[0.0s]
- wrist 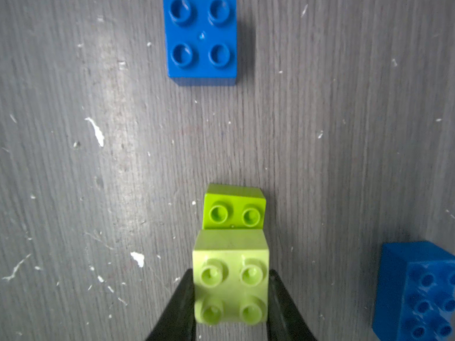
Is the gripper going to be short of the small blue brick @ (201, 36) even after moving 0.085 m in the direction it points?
Nope.

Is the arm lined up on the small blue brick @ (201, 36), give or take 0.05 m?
Nope.

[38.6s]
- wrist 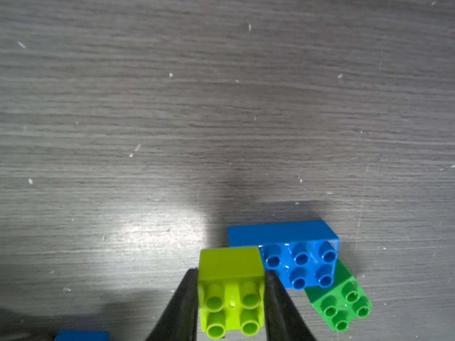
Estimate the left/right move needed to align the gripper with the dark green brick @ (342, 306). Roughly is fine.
Right: 0.07 m.

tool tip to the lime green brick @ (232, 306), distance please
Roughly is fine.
0.01 m.

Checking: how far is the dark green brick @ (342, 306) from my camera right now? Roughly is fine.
0.13 m.

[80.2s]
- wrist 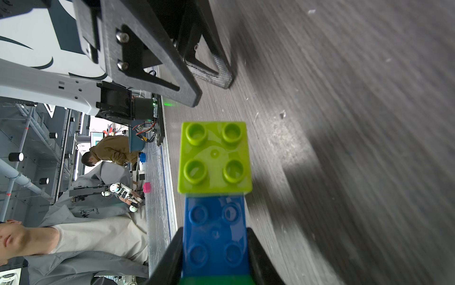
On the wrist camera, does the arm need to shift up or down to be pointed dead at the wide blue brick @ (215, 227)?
Up.

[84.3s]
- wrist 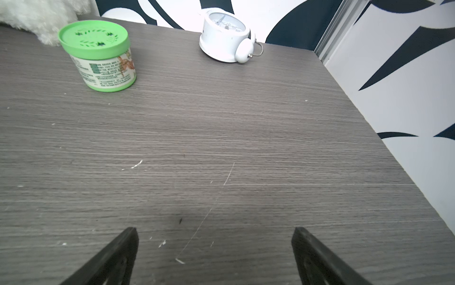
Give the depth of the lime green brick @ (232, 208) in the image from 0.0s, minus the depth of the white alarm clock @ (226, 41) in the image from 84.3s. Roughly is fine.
-0.18 m.

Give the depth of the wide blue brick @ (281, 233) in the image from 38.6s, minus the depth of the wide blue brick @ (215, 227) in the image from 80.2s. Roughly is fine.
0.04 m.

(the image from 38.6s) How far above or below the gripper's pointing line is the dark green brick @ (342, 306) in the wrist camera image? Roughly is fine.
Down: 0.04 m.

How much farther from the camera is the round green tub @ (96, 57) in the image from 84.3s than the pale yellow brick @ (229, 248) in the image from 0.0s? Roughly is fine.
0.09 m.

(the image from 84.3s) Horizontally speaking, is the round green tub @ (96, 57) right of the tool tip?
Nope.

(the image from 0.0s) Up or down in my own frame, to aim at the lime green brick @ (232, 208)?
Up.

